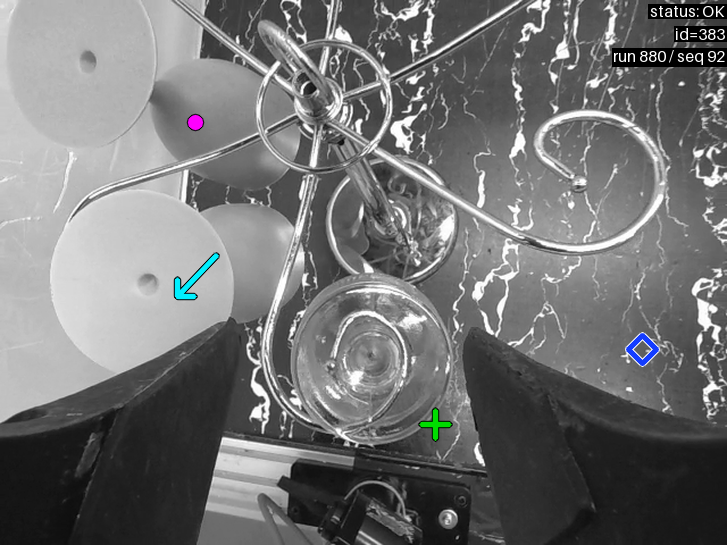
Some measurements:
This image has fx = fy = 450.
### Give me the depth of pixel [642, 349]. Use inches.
Looks like 17.5 inches.

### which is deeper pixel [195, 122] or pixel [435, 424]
Pixel [435, 424] is further.

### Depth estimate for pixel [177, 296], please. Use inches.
7.0 inches from the camera.

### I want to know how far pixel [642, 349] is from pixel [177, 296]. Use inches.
I'd say 17.8 inches.

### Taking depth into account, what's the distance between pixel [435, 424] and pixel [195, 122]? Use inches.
Around 14.9 inches.

